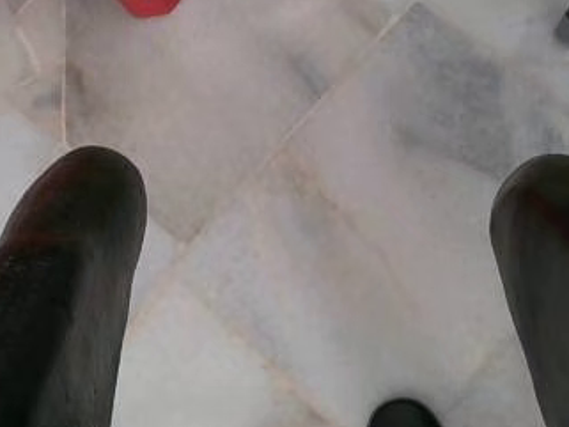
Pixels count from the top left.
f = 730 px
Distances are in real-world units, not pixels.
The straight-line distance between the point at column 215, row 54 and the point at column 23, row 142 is 21.6 centimeters.
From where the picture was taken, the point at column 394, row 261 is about 66.3 centimeters away.
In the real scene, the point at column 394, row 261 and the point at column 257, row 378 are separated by 16.2 centimeters, point to point.
